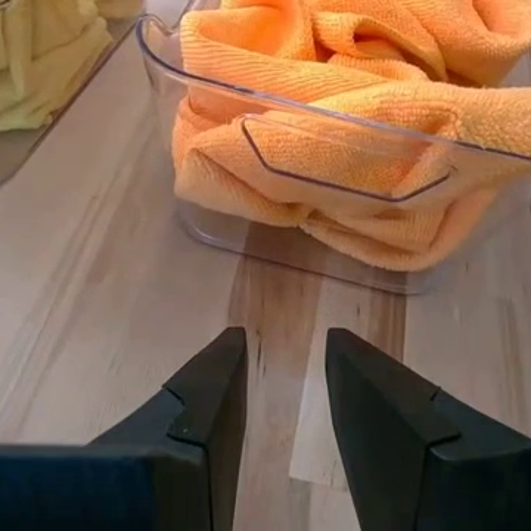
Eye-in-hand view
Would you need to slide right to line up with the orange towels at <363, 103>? Yep.
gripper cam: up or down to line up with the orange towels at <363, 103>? Up.
